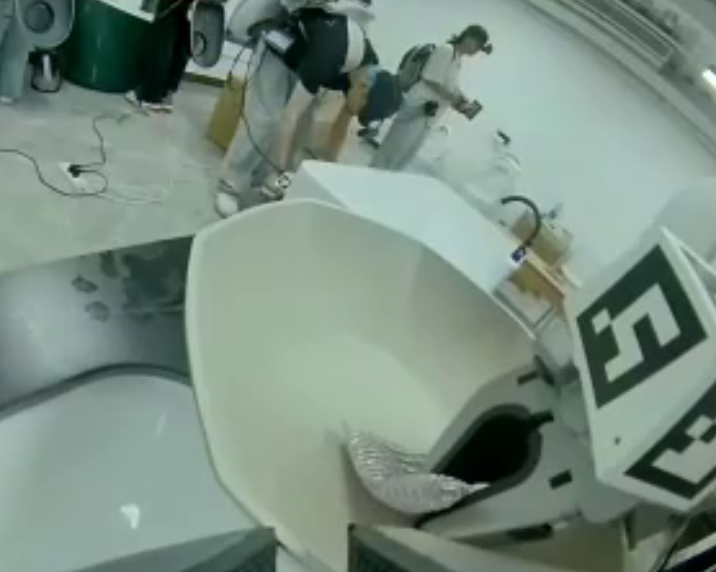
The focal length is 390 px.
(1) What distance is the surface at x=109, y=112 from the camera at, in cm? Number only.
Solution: 204
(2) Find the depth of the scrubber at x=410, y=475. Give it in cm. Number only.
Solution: 19
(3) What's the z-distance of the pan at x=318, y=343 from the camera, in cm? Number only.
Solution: 29
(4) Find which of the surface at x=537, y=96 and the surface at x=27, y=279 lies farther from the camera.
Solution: surface at x=537, y=96
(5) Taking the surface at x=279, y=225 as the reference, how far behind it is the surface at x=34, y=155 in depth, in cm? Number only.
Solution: 116
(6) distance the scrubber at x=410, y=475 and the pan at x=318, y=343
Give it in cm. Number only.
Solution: 13
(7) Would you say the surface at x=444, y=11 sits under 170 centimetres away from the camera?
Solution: no
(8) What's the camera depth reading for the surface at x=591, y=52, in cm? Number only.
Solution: 364
